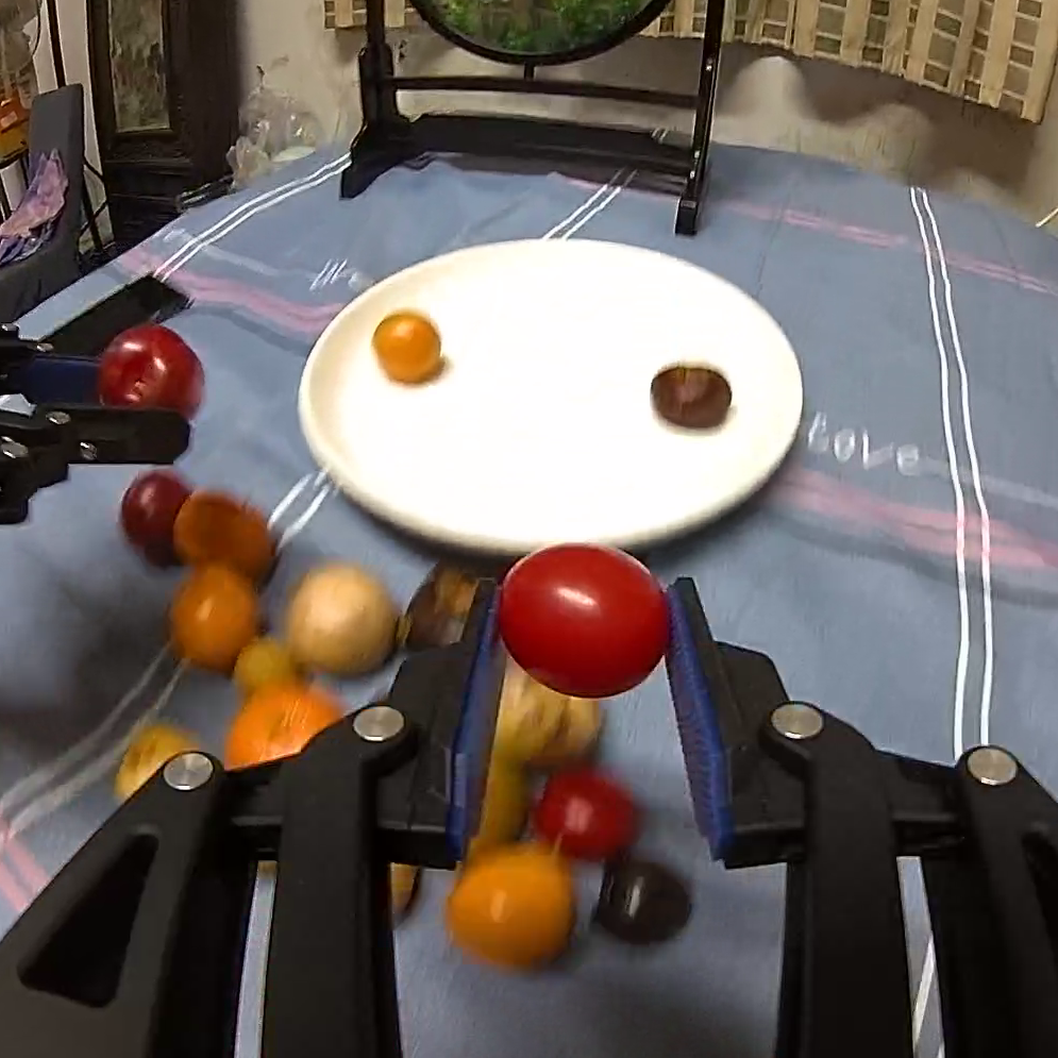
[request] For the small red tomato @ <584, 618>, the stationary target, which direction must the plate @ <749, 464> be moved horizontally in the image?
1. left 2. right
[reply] 1.
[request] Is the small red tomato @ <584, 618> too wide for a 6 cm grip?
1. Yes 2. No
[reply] 2.
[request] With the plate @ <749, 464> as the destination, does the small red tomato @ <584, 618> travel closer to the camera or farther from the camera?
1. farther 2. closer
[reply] 1.
